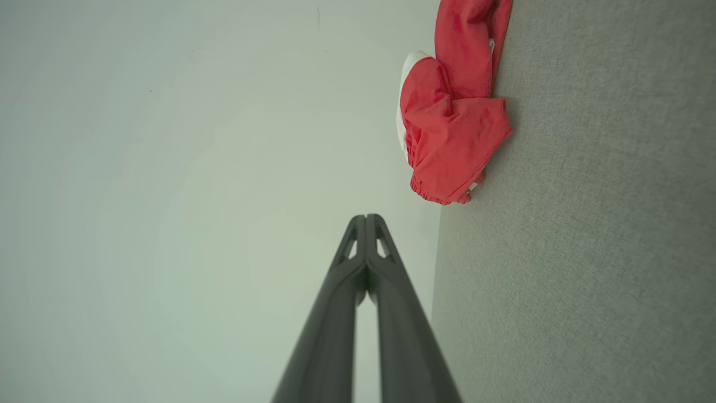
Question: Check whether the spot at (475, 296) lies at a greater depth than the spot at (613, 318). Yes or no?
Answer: Yes.

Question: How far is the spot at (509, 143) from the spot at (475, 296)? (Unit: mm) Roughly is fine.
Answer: Approx. 166 millimeters.

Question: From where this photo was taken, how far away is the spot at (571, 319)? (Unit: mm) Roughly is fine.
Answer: Approx. 168 millimeters.

